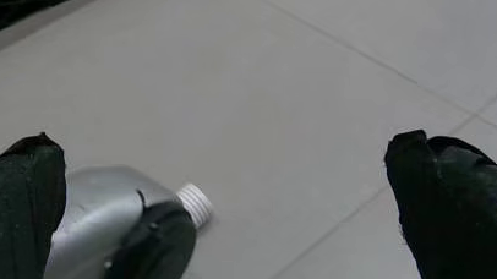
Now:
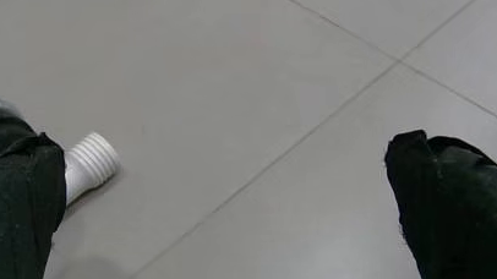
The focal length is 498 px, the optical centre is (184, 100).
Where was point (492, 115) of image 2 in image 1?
out of view
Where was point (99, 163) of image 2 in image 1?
[195, 211]
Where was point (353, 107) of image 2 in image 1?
hidden
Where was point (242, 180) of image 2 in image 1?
[326, 229]
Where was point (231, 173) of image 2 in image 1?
[315, 221]
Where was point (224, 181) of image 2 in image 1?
[309, 229]
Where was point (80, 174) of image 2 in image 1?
hidden
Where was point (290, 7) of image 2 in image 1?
[365, 62]
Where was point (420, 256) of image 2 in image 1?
on the gripper
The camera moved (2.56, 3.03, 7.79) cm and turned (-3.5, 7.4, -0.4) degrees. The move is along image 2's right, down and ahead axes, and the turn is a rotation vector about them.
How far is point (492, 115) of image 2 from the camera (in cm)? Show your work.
In image 1: out of view, so can't triangulate
Depth ≈ 56.9 cm
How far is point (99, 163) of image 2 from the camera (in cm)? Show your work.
In image 1: (195, 211)
Lens distortion: small
Corrected for the turn = (195, 211) rotated by (3.5, -7.4, 0.4) degrees = (130, 180)
Parallax in x = 130 - 99 = 31 px
Pixels from centre = 130 - 184 = -54 px
Depth = (focal length * move right - pixels from centre * move ahead) / parallax = (498 * 2.56 - (-54) * 7.79) / 31 = (1274.88 - (-420.66)) / 31 = 1695.54 / 31 = 54.7 cm
